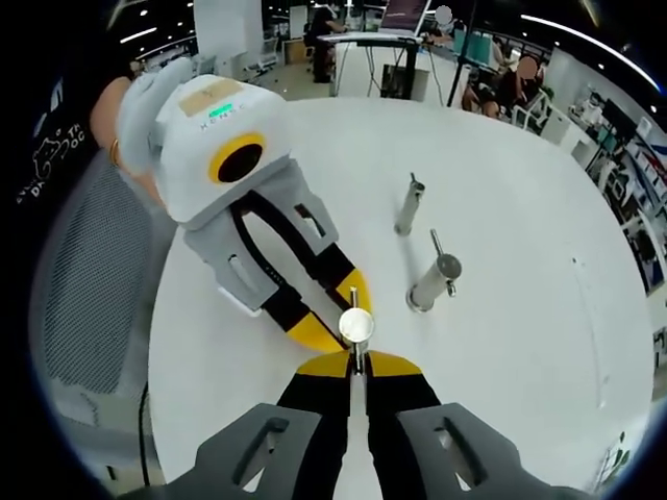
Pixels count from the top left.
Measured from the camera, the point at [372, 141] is 0.32 m away.
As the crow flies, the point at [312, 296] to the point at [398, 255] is 0.09 m.
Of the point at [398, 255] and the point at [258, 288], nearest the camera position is the point at [258, 288].
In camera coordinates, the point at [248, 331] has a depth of 0.17 m.
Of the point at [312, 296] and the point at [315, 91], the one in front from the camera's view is the point at [312, 296].
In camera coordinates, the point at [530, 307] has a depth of 0.18 m.
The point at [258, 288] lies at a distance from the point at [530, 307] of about 0.27 m.
